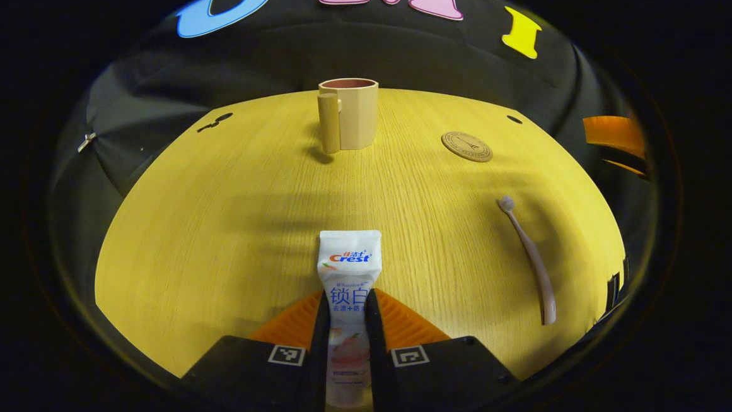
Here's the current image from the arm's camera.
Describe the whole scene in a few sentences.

A gripper with orange fingers holds a white Crest toothpaste tube over a yellowish wood-grain table. A mug with a reddish-brown inside, a round coaster-like disc and a toothbrush rest on the table. Behind it is dark fabric with colorful letter shapes.

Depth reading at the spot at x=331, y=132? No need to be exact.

21 cm

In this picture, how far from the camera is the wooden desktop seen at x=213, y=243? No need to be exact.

16 cm

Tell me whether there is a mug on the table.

Yes, there is.

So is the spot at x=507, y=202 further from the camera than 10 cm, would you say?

yes

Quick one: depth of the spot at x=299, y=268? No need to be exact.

15 cm

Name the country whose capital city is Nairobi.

Nairobi is the capital of Kenya.

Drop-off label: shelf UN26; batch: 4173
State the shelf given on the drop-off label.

UN26

